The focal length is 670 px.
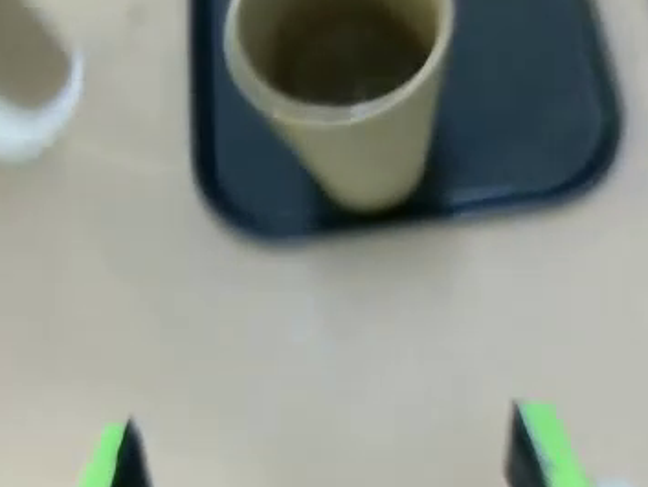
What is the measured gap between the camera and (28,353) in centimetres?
40.3

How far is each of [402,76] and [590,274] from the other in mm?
154

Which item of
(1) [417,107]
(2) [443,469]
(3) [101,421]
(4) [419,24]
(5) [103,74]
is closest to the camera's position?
(1) [417,107]

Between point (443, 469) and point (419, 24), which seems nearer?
point (419, 24)

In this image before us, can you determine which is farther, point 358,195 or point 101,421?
point 101,421

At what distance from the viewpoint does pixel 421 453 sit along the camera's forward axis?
1.167ft

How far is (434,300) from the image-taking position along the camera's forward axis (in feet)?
1.222

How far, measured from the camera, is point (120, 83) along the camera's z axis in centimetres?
43.4

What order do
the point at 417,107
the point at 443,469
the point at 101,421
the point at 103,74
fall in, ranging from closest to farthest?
the point at 417,107, the point at 443,469, the point at 101,421, the point at 103,74

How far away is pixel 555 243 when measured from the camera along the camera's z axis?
14.49 inches

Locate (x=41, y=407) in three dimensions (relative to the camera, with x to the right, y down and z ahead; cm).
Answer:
(-18.0, 10.7, 39.4)

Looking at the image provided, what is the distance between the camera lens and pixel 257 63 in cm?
27.3

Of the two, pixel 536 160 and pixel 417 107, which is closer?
pixel 417 107

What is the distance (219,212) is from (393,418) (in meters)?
0.155

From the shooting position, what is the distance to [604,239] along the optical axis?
0.364m

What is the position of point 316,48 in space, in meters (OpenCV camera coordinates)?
(-0.003, -0.097, 0.325)

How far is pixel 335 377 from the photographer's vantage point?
0.372 meters

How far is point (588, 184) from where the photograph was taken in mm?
363

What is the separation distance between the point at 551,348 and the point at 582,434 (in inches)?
2.05

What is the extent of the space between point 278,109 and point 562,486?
170 mm

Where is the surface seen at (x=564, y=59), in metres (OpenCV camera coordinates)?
(0.151, -0.112, 0.388)

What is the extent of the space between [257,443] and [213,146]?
0.600ft

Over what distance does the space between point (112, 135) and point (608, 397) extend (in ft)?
1.145
